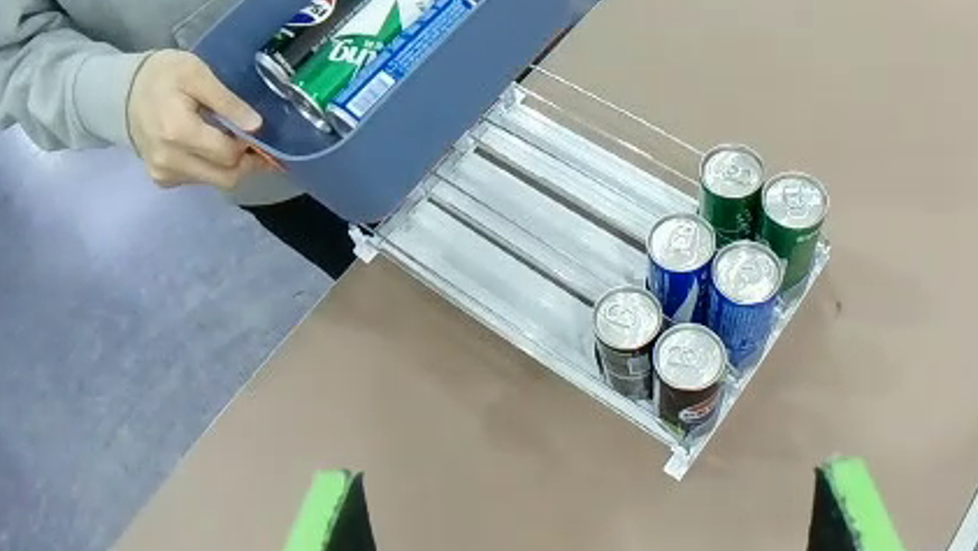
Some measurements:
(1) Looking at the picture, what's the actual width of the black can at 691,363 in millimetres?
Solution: 48 millimeters
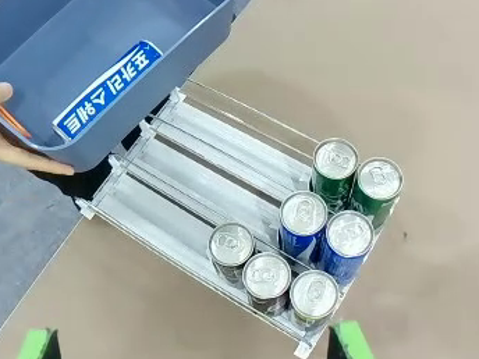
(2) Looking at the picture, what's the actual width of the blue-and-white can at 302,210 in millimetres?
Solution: 46 millimeters
